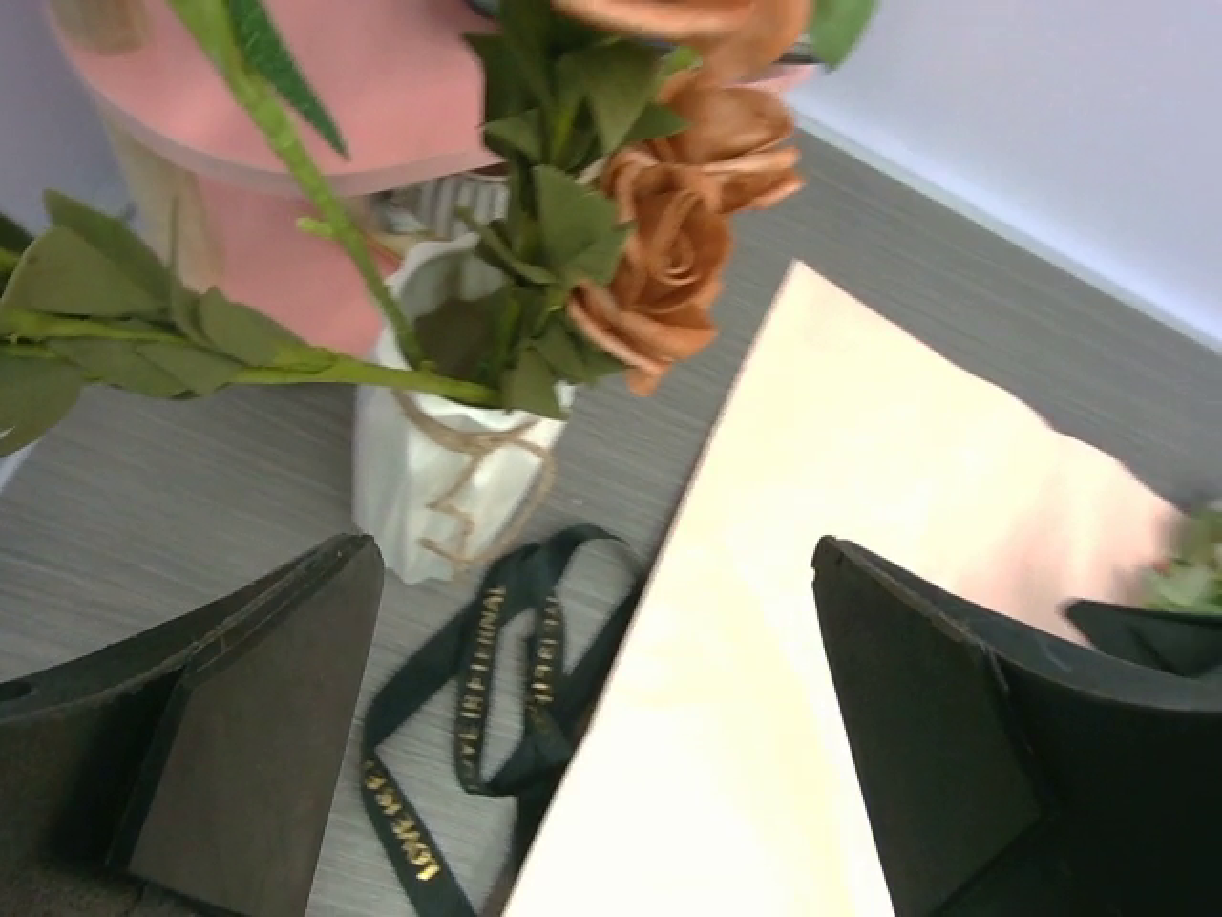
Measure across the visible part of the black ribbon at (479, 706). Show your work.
Real size ≈ 10.7 cm
Endpoints: (399, 669), (573, 751)
Size in pixels = √((573 - 399)² + (751 - 669)²) = 192 px
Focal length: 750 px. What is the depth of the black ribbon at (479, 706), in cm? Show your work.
Depth = focal length · real size / size in pixels = 750 · 10.7 / 192 = 41.8 cm
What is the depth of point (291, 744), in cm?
10.7
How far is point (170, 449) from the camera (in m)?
0.419
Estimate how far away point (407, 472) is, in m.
0.264
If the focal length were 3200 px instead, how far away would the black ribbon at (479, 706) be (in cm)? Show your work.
Depth = focal length · real size / size in pixels = 3200 · 10.7 / 192 = 178.3 cm
